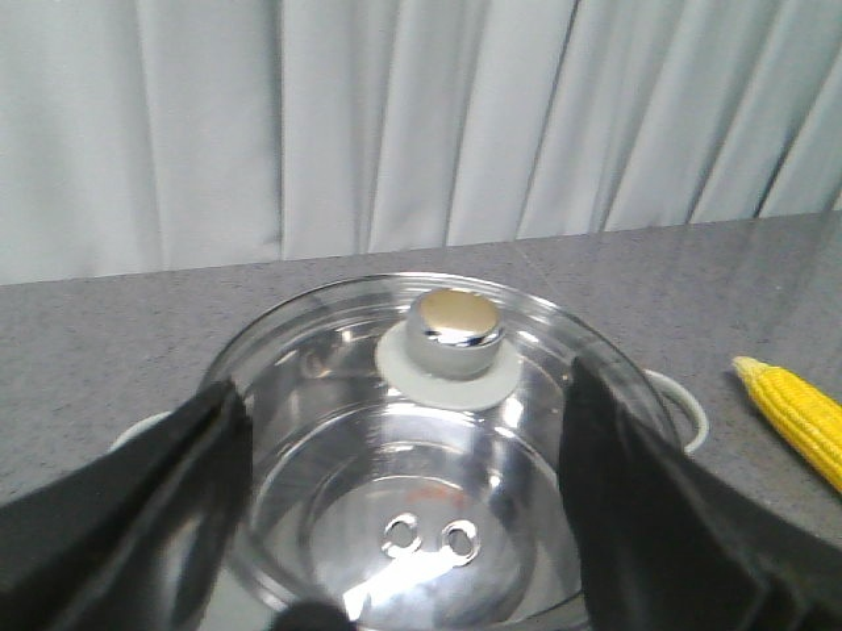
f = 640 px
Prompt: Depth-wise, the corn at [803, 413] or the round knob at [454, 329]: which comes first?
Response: The round knob, it seems.

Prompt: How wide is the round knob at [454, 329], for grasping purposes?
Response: Around 43 millimetres across.

